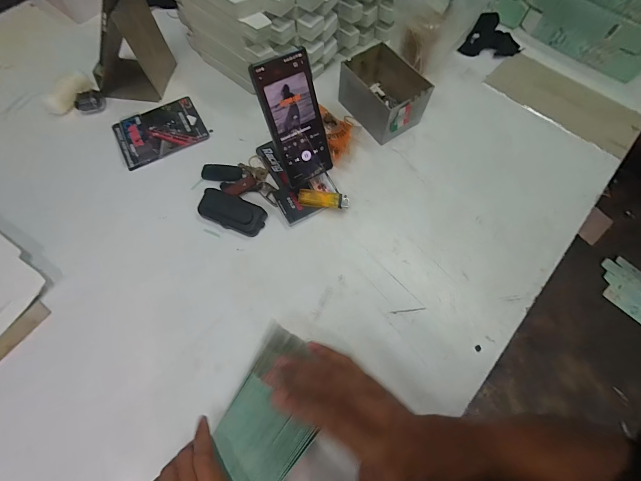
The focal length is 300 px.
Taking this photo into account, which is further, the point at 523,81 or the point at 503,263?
the point at 523,81

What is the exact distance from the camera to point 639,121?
1.856ft

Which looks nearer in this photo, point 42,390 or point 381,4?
point 42,390

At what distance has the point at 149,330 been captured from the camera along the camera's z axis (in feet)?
1.396

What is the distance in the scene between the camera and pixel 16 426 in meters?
0.387

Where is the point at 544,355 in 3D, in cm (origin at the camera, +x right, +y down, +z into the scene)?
(76.7, 39.4, 102.3)

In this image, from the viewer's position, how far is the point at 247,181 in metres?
0.502

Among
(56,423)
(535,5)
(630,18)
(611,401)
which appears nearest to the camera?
(56,423)

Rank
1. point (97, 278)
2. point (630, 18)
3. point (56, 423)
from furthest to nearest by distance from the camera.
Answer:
1. point (630, 18)
2. point (97, 278)
3. point (56, 423)

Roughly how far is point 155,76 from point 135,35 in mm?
73

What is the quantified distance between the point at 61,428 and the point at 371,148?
0.612 m

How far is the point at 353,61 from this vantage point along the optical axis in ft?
1.749

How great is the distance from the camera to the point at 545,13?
2.084 feet

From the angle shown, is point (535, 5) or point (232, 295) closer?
point (232, 295)

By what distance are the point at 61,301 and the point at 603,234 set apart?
174.2 cm

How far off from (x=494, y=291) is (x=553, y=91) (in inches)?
19.46

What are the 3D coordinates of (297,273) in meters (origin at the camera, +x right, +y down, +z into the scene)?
(-0.036, 0.050, 0.461)

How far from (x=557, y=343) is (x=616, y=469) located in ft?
3.065

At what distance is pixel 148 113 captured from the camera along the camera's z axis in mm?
562

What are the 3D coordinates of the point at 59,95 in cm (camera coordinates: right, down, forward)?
(-48.9, -27.2, 56.0)

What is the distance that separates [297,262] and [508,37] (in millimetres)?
666

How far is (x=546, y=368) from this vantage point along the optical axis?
1013 millimetres

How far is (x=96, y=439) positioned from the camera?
0.381 meters
